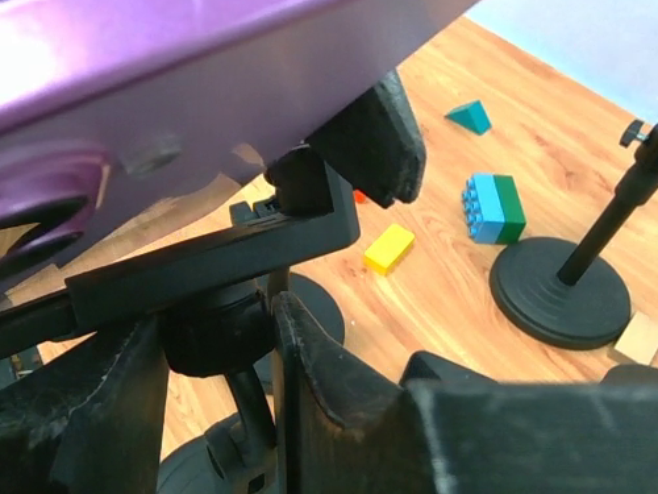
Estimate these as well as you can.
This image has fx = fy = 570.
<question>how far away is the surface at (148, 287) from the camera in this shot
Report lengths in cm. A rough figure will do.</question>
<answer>The surface at (148, 287) sits about 11 centimeters away.</answer>
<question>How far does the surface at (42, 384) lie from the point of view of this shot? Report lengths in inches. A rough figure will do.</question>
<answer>The depth is 3 inches.</answer>
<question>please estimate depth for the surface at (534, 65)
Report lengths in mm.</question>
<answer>It's about 778 millimeters away.</answer>
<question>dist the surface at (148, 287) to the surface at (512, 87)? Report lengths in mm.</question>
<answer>About 716 millimeters apart.</answer>
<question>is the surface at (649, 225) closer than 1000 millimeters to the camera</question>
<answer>yes</answer>
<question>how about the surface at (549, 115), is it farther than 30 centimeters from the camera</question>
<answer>yes</answer>
